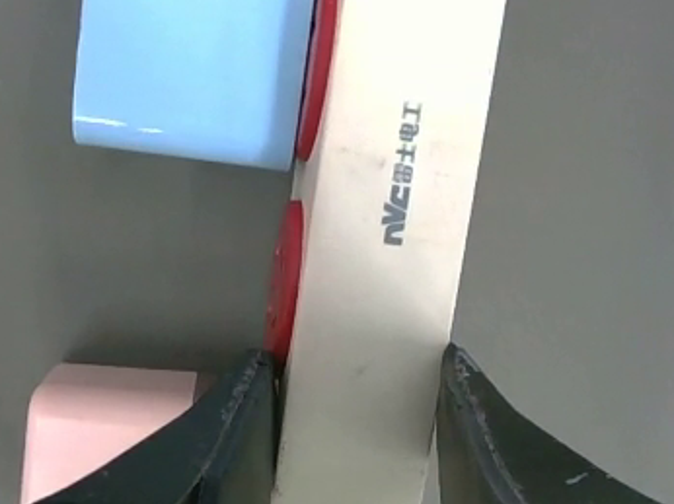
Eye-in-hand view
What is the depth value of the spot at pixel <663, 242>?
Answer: Approximately 19.5 cm.
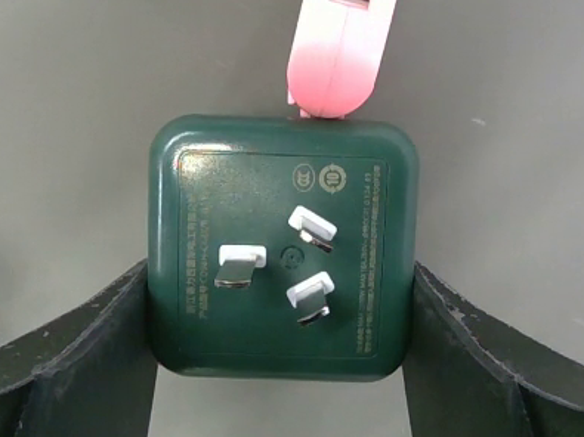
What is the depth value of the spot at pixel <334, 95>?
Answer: Approximately 10.9 cm.
